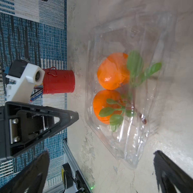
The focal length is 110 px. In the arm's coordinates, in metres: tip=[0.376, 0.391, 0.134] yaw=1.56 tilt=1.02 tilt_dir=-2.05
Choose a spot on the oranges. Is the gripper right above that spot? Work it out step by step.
Oranges: pixel (111, 72)
Spot straight below the gripper: (167, 129)
Error right in the picture ≈ -0.069 m
Error up in the picture ≈ 0.080 m
Picture right, in the arm's axes = (cos(yaw), sin(yaw)) = (cos(1.56), sin(1.56)) = (0.011, 1.000)
Picture up, in the arm's axes = (-sin(yaw), cos(yaw)) = (-1.000, 0.011)
Move = error right * picture right + error up * picture up = -0.069 * (0.011, 1.000) + 0.080 * (-1.000, 0.011) = (-0.081, -0.068) m
Target = tip + move = (0.376, 0.391) + (-0.081, -0.068) = (0.295, 0.323) m
Length of the move = sqrt((-0.081)^2 + (-0.068)^2) = 0.106 m
Lined up (within 0.02 m)? 0.106 >= 0.02, so no
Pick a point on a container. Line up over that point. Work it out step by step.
Container: pixel (132, 150)
Spot straight below the gripper: (167, 129)
Error right in the picture ≈ -0.062 m
Error up in the picture ≈ -0.061 m
Picture right, in the arm's axes = (cos(yaw), sin(yaw)) = (cos(1.56), sin(1.56)) = (0.011, 1.000)
Picture up, in the arm's axes = (-sin(yaw), cos(yaw)) = (-1.000, 0.011)
Move = error right * picture right + error up * picture up = -0.062 * (0.011, 1.000) + (-0.061) * (-1.000, 0.011) = (0.060, -0.063) m
Target = tip + move = (0.376, 0.391) + (0.060, -0.063) = (0.436, 0.328) m
Length of the move = sqrt(0.060^2 + (-0.063)^2) = 0.087 m
Lined up before the move (within 0.02 m)? 0.087 >= 0.02, so no
